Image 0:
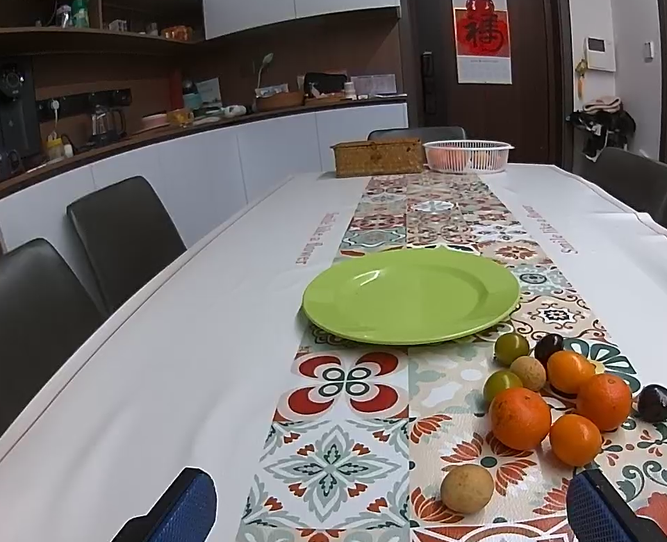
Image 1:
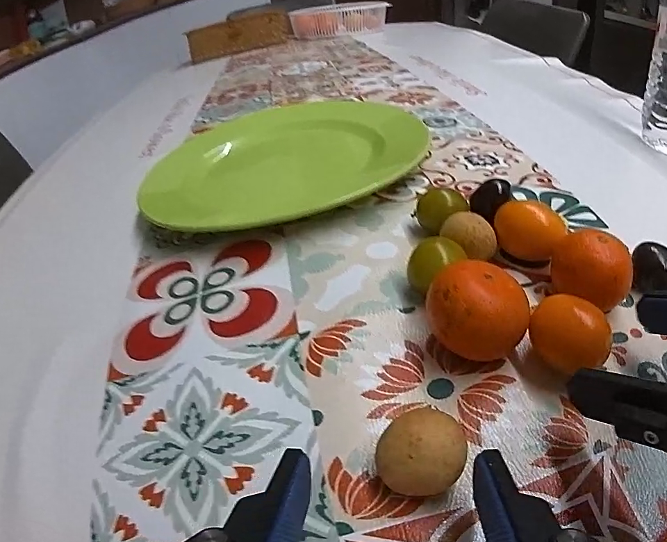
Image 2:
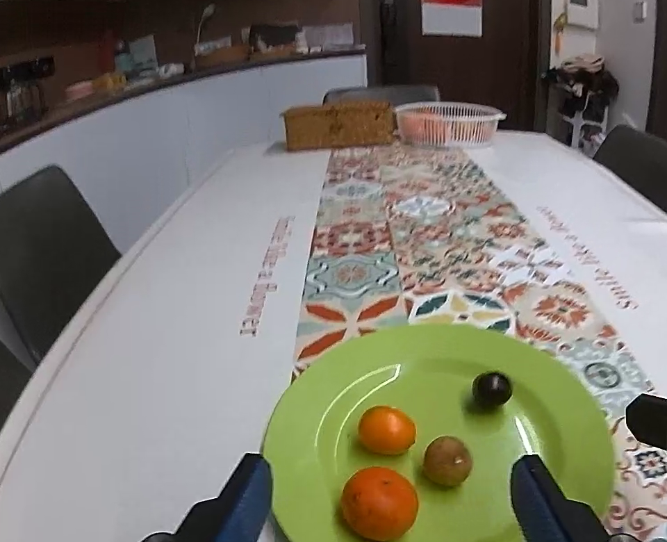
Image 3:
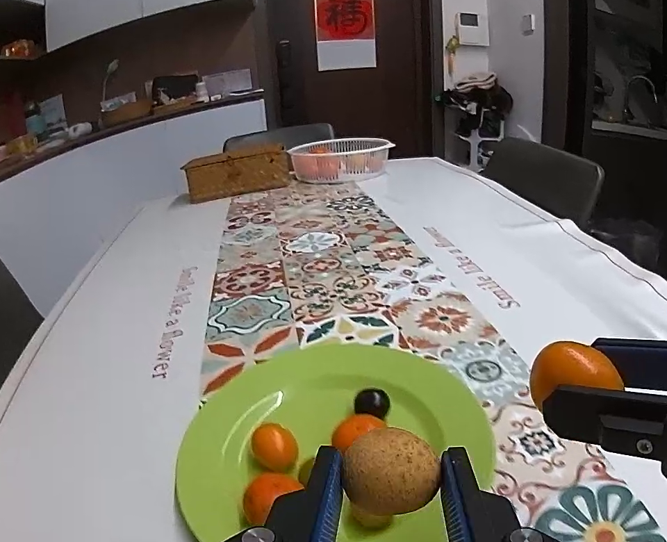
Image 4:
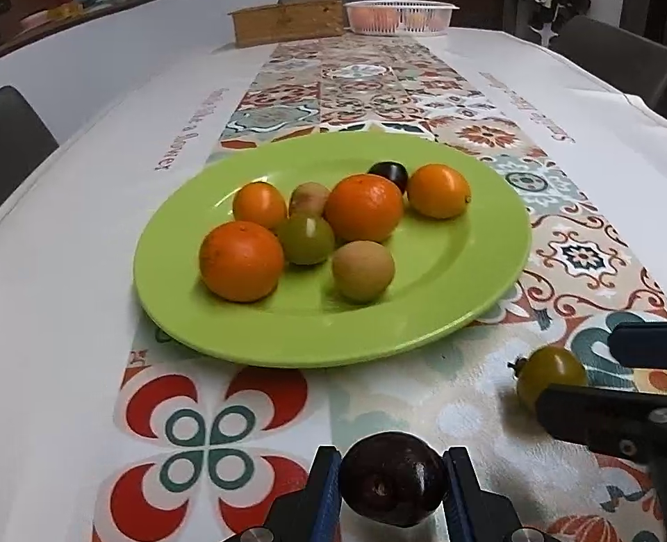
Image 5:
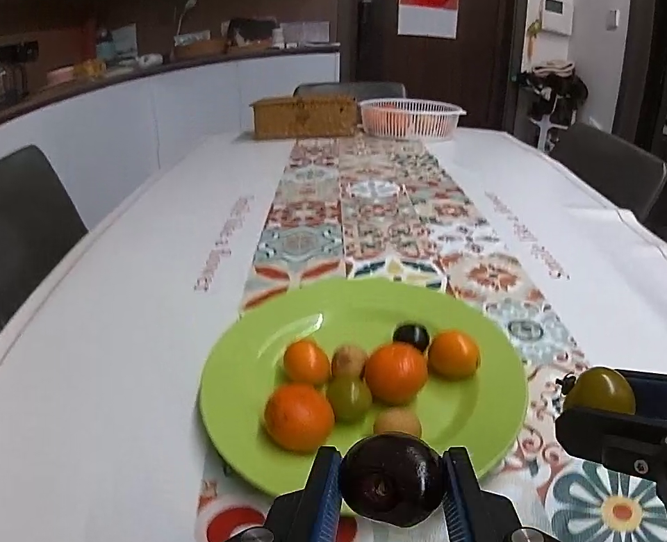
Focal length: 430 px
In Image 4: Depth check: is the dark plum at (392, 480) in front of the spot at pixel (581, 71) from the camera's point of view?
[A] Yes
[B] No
A
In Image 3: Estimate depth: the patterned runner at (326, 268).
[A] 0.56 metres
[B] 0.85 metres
A
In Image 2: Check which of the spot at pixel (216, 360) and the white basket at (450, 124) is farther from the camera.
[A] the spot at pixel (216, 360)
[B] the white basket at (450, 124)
B
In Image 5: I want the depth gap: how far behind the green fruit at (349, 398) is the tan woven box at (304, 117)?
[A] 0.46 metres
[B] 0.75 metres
B
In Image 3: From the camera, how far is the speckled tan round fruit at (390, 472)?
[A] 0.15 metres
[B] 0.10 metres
B
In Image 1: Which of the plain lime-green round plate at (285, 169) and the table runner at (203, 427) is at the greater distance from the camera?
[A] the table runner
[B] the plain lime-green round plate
B
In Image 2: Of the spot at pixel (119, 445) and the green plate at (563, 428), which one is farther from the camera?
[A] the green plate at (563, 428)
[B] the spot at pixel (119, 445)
B
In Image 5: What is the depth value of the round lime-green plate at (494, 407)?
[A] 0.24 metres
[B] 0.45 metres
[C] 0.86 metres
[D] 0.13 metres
A
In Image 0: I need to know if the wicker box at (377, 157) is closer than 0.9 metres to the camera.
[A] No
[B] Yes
A
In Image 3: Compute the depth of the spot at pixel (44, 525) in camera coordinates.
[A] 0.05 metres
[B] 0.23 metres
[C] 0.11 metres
B
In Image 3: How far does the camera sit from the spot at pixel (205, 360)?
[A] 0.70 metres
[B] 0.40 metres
B
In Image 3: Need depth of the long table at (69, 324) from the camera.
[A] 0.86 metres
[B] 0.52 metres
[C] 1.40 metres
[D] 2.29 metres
B
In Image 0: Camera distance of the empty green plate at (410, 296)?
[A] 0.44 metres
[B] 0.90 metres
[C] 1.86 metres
A
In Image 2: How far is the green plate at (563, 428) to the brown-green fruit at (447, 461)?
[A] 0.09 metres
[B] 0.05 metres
A
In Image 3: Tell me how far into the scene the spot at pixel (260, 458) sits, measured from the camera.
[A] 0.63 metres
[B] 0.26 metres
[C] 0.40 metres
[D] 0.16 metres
B
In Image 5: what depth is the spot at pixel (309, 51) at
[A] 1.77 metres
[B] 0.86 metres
A
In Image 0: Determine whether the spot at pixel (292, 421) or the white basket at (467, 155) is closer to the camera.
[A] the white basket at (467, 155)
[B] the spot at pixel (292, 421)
B
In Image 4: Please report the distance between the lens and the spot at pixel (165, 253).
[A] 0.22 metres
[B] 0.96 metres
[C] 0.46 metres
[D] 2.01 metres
A
